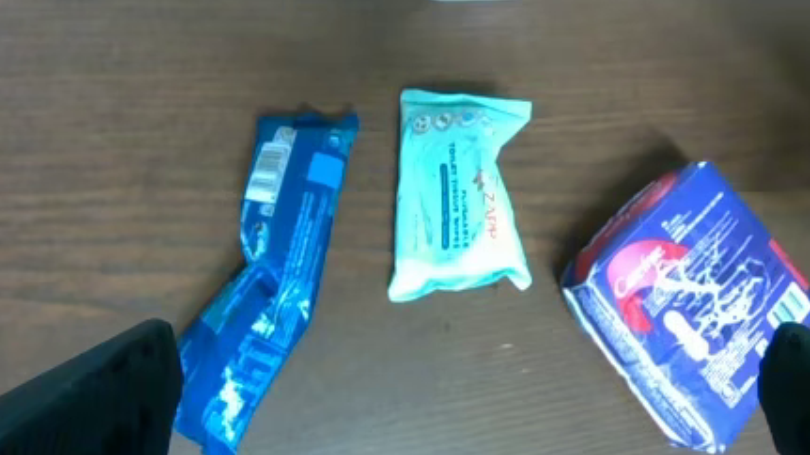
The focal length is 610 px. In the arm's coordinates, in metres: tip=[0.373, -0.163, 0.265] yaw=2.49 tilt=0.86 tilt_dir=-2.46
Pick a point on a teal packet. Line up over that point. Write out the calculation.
Teal packet: at (459, 251)
Going straight down, the gripper lands at: (339, 369)
Offset right in the picture ≈ 0.058 m
Offset up in the picture ≈ 0.063 m
Picture right, in the arm's axes = (cos(yaw), sin(yaw)) = (cos(2.49), sin(2.49)) = (-0.795, 0.606)
Picture up, in the arm's axes = (-sin(yaw), cos(yaw)) = (-0.606, -0.795)
Move = offset right × picture right + offset up × picture up = 0.058 × (-0.795, 0.606) + 0.063 × (-0.606, -0.795) = (-0.084, -0.015) m
Goal = tip + move = (0.373, -0.163) + (-0.084, -0.015) = (0.289, -0.178) m
Distance to move = √((-0.084)² + (-0.015)²) = 0.085 m
Already lined up (within 0.02 m)? 0.085 ≥ 0.02, so no
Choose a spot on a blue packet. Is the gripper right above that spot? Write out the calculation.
Blue packet: at (247, 329)
Going straight down, the gripper lands at: (339, 369)
Offset right in the picture ≈ -0.050 m
Offset up in the picture ≈ 0.018 m
Picture right, in the arm's axes = (cos(yaw), sin(yaw)) = (cos(2.49), sin(2.49)) = (-0.795, 0.606)
Picture up, in the arm's axes = (-sin(yaw), cos(yaw)) = (-0.606, -0.795)
Move = offset right × picture right + offset up × picture up = -0.050 × (-0.795, 0.606) + 0.018 × (-0.606, -0.795) = (0.029, -0.045) m
Goal = tip + move = (0.373, -0.163) + (0.029, -0.045) = (0.402, -0.208) m
Distance to move = √(0.029² + (-0.045)²) = 0.054 m
Lined up (within 0.02 m)? 0.054 ≥ 0.02, so no
